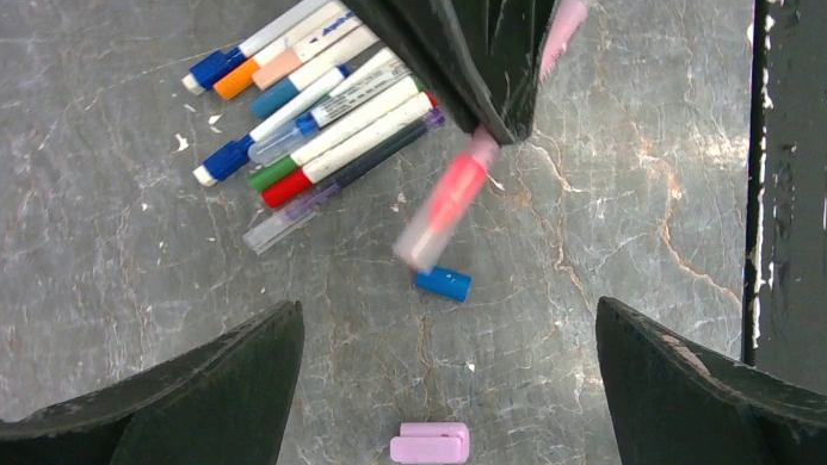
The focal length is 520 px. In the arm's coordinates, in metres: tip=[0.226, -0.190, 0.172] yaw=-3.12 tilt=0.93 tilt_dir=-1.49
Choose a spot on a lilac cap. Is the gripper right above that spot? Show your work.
Lilac cap: at (430, 444)
Where the gripper would land: (473, 290)
Offset right in the picture ≈ -0.025 m
Offset up in the picture ≈ -0.086 m
Picture right, in the arm's axes = (cos(yaw), sin(yaw)) = (cos(-3.12), sin(-3.12)) = (-1.000, -0.022)
Picture up, in the arm's axes = (-sin(yaw), cos(yaw)) = (0.022, -1.000)
Move = offset right × picture right + offset up × picture up = -0.025 × (-1.000, -0.022) + (-0.086) × (0.022, -1.000) = (0.023, 0.087) m
Target = tip + move = (0.226, -0.190) + (0.023, 0.087) = (0.249, -0.103) m
Length of the move = √(0.023² + 0.087²) = 0.090 m
Lined up (within 0.02 m)? 0.090 ≥ 0.02, so no
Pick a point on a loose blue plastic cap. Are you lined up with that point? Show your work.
Loose blue plastic cap: at (442, 283)
Where the gripper would land: (473, 290)
Offset right in the picture ≈ -0.018 m
Offset up in the picture ≈ 0.005 m
Picture right, in the arm's axes = (cos(yaw), sin(yaw)) = (cos(-3.12), sin(-3.12)) = (-1.000, -0.022)
Picture up, in the arm's axes = (-sin(yaw), cos(yaw)) = (0.022, -1.000)
Move = offset right × picture right + offset up × picture up = -0.018 × (-1.000, -0.022) + 0.005 × (0.022, -1.000) = (0.018, -0.005) m
Target = tip + move = (0.226, -0.190) + (0.018, -0.005) = (0.244, -0.195) m
Length of the move = √(0.018² + (-0.005)²) = 0.019 m
Lined up (within 0.02 m)? 0.019 < 0.02, so yes
